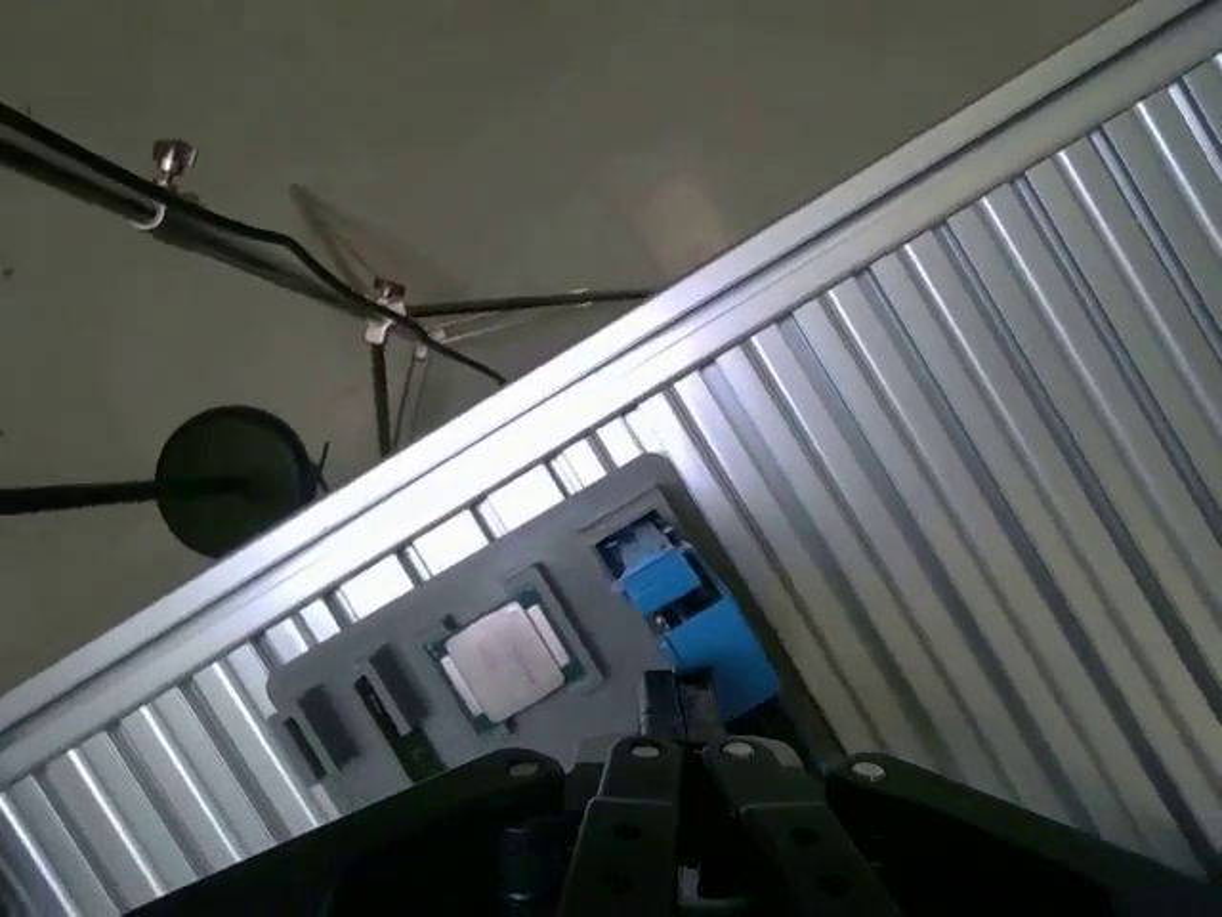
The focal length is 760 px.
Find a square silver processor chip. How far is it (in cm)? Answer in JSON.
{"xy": [503, 663], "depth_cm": 32.3}
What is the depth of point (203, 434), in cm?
108.5
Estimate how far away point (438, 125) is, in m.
1.14
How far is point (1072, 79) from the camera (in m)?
0.33
